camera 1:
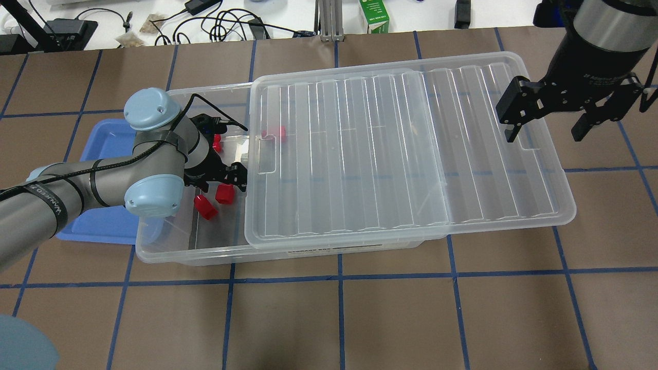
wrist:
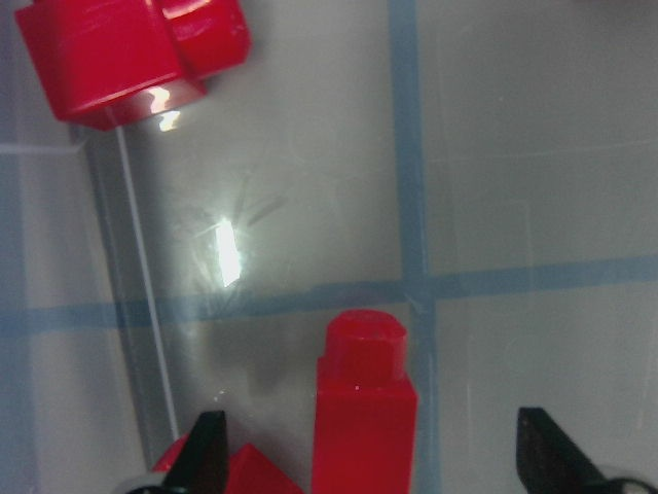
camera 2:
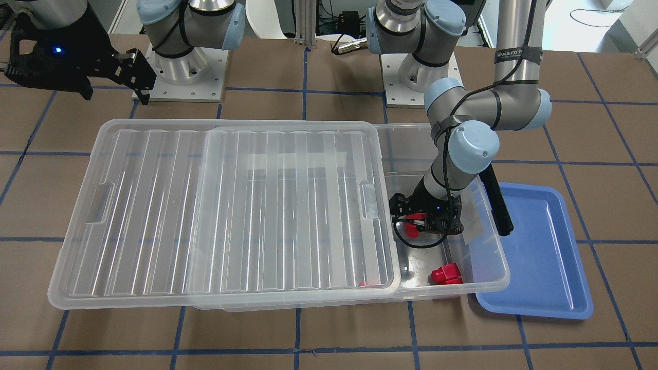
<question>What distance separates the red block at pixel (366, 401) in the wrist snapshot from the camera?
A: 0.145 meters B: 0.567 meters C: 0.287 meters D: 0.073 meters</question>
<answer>A</answer>
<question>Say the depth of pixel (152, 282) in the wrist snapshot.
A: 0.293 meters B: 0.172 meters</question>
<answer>B</answer>
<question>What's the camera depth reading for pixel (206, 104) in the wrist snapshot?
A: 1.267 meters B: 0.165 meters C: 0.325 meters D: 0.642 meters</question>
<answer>B</answer>
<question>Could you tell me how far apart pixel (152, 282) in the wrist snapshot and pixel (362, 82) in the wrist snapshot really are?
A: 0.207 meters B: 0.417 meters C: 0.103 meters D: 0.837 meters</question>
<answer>C</answer>
